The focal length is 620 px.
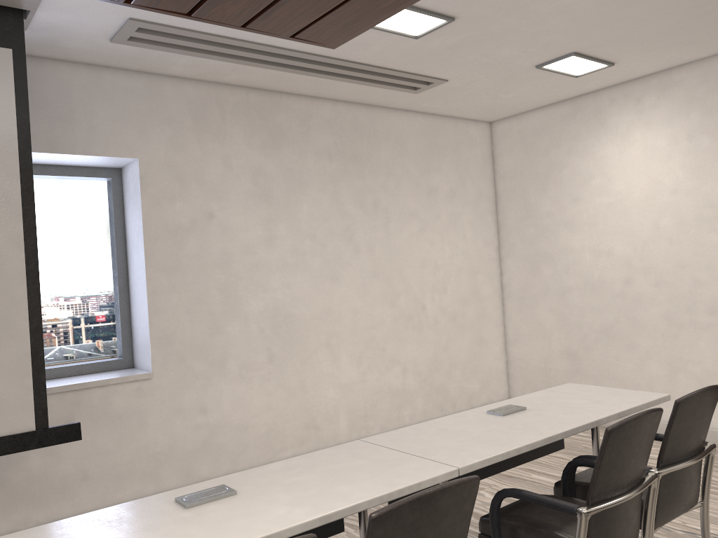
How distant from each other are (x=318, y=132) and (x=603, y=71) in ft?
7.45

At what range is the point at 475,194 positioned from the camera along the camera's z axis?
613 cm

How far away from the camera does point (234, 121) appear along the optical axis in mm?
4569

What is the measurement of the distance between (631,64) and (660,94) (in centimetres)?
45

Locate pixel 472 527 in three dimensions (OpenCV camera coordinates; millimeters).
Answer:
(642, 1468, 3526)

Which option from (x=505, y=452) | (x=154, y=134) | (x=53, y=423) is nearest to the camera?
(x=505, y=452)

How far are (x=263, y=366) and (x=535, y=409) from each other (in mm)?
2276

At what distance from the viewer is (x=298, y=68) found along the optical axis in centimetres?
431

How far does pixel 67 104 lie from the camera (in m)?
3.88

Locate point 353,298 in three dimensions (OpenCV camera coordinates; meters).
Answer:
(-0.04, 0.25, 5.16)

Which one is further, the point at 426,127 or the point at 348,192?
the point at 426,127

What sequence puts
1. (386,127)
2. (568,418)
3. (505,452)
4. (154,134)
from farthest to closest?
1. (386,127)
2. (154,134)
3. (568,418)
4. (505,452)

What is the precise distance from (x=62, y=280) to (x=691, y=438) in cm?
380

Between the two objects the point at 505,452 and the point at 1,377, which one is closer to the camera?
the point at 505,452

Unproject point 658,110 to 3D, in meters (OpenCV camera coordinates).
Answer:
(2.39, -1.27, 4.96)

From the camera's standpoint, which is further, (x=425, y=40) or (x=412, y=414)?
(x=412, y=414)

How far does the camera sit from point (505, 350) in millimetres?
6294

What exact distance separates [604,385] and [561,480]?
10.1 feet

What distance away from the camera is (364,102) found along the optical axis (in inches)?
207

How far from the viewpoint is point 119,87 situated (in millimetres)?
4075

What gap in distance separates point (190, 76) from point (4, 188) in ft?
5.42

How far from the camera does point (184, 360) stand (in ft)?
14.0

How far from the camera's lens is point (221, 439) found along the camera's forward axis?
173 inches
